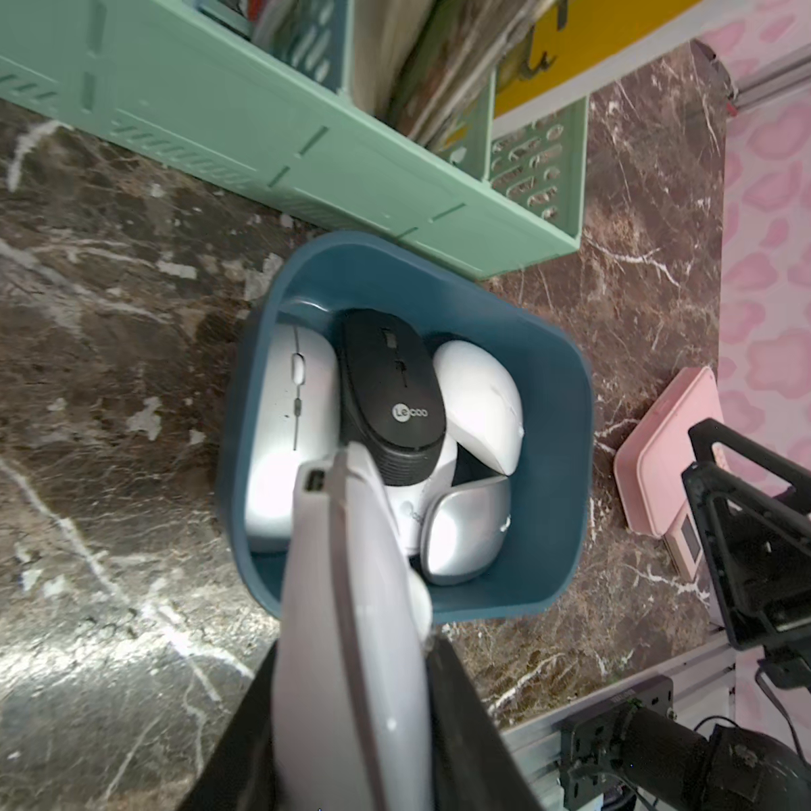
Prompt: Is it the white mouse at (478, 386) or the black mouse at (392, 403) that's farther from the camera?
Response: The white mouse

Prompt: Guess the length of the black mouse at (392, 403).
Response: 9.5 centimeters

Prompt: Can you tell how far the silver-grey mouse at (468, 516) is from the camera?
Response: 27.1 centimeters

